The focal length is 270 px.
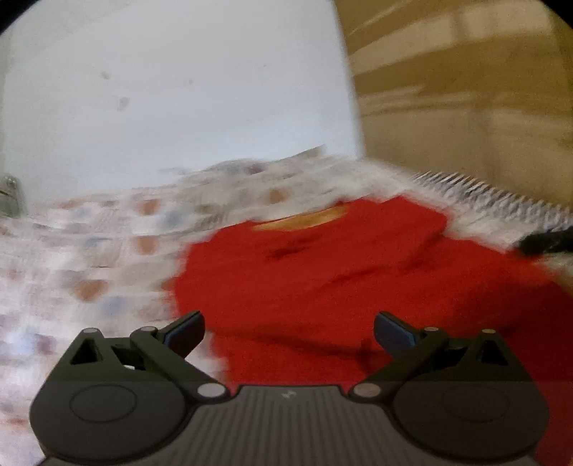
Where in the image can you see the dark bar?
[544, 244]

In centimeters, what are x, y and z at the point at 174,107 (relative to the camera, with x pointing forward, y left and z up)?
(124.1, 64.5, 79.4)

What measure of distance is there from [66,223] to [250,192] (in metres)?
0.501

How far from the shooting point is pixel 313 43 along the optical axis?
1.319 meters

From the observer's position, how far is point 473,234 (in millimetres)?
346

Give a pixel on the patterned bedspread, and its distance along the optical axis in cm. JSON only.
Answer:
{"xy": [90, 258], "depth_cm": 39.5}

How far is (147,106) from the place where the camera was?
1186mm

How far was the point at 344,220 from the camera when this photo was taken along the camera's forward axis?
42.8 cm

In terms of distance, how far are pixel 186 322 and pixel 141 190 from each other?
24.77 inches

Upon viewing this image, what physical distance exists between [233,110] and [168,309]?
1.372 m

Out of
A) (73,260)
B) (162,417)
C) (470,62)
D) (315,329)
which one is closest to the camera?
(162,417)

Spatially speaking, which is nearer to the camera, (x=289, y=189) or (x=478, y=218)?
(x=478, y=218)

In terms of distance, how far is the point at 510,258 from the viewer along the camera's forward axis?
22.9cm

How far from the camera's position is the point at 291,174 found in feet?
2.280

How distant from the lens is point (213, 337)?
0.239 m

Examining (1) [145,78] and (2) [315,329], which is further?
(1) [145,78]

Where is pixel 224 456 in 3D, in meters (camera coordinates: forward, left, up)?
(0.037, 0.012, -0.038)

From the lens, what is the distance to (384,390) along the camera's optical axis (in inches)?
2.28
